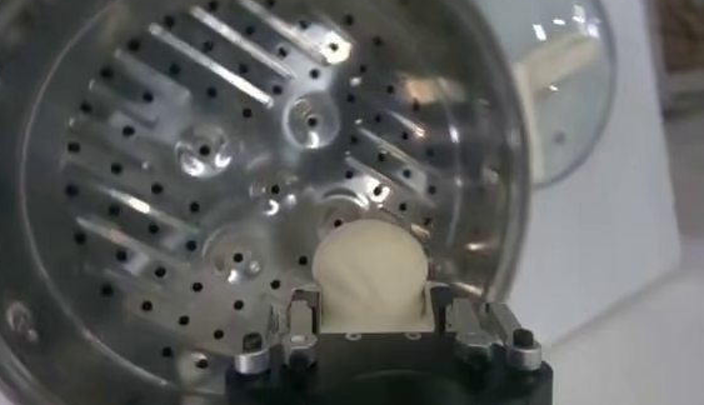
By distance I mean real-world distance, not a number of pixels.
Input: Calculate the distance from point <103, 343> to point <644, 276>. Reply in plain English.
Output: The distance of point <103, 343> from point <644, 276> is about 65.5 centimetres.
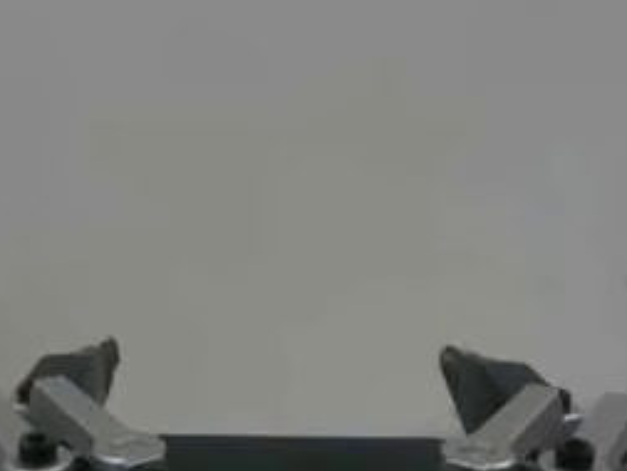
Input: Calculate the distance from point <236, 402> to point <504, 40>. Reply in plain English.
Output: The distance of point <236, 402> from point <504, 40> is about 36.1 centimetres.
